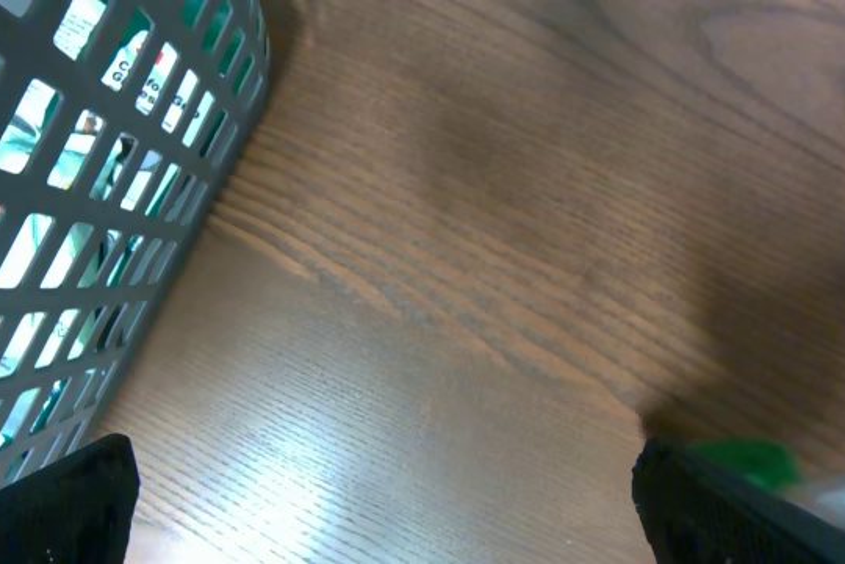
the grey basket at (49, 394) L/R of the fingertips:
Left
the grey basket at (49, 394) offset from fingertips along pointing direction:
11.7 cm
